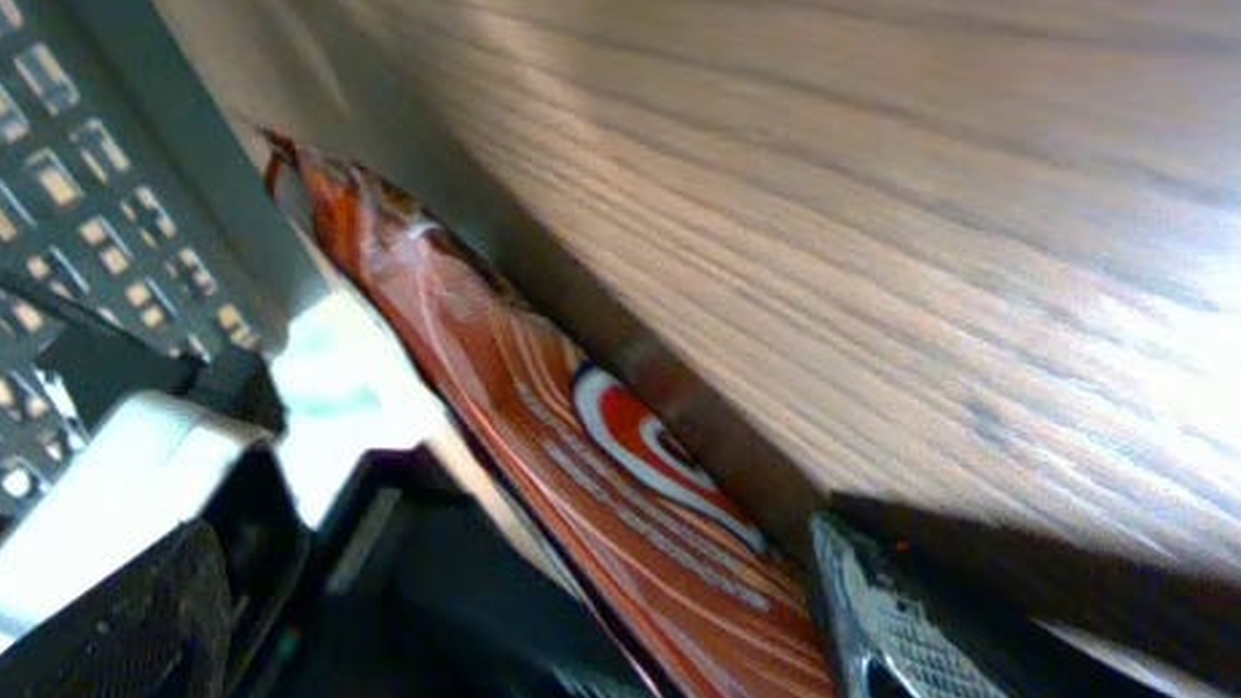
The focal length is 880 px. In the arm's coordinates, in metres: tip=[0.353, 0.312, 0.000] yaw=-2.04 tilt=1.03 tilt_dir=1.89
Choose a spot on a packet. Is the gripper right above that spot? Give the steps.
Packet: at (611, 481)
Spot straight below the gripper: (707, 416)
Gap right in the picture ≈ -0.003 m
Gap up in the picture ≈ -0.009 m
Picture right, in the arm's axes = (cos(yaw), sin(yaw)) = (cos(-2.04), sin(-2.04)) = (-0.452, -0.892)
Picture up, in the arm's axes = (-sin(yaw), cos(yaw)) = (0.892, -0.452)
Move = gap right · picture right + gap up · picture up = -0.003 · (-0.452, -0.892) + (-0.009) · (0.892, -0.452) = (-0.007, 0.007) m
New position = tip + move = (0.353, 0.312) + (-0.007, 0.007) = (0.346, 0.319) m
Distance to move = √((-0.007)² + 0.007²) = 0.010 m
Lined up (within 0.02 m)? 0.010 < 0.02, so yes
